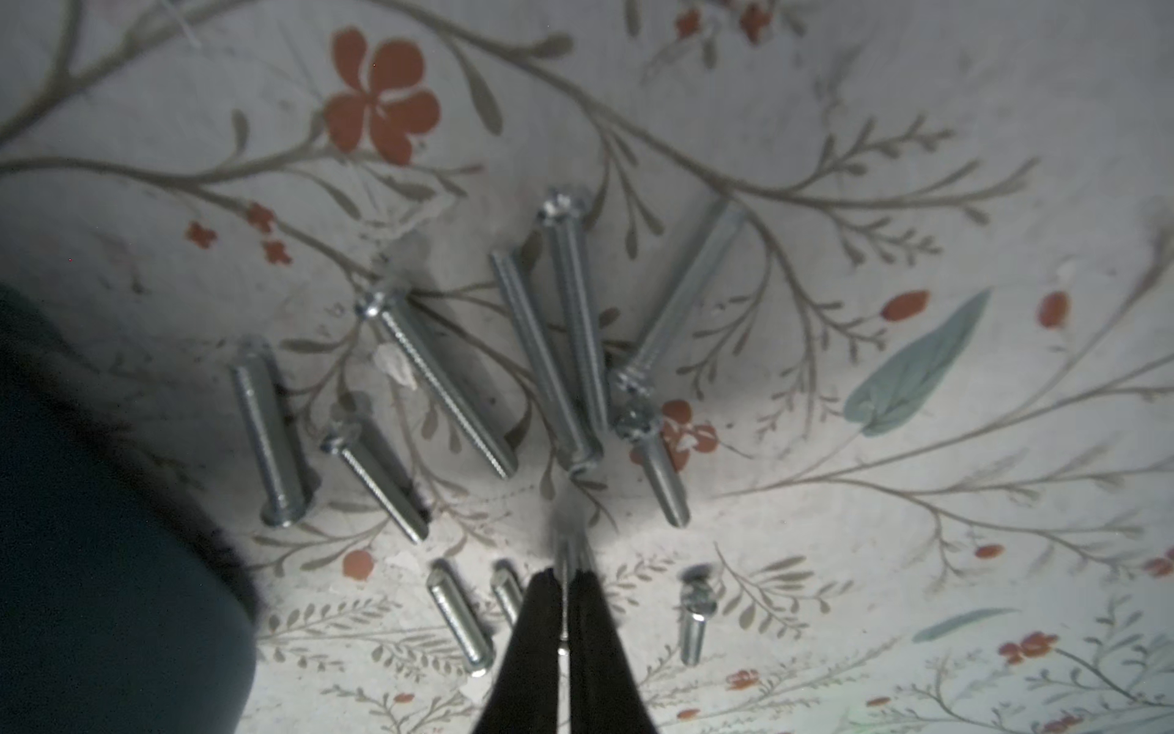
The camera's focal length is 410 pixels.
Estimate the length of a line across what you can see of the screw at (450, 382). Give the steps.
Actual span: about 4.0 cm
Edges: (370, 290), (515, 456)
Apparent span = sqrt((515 - 370)^2 + (456 - 290)^2) = 220 px
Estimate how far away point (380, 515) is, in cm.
9.4
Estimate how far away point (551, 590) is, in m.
0.085
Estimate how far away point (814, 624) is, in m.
0.126
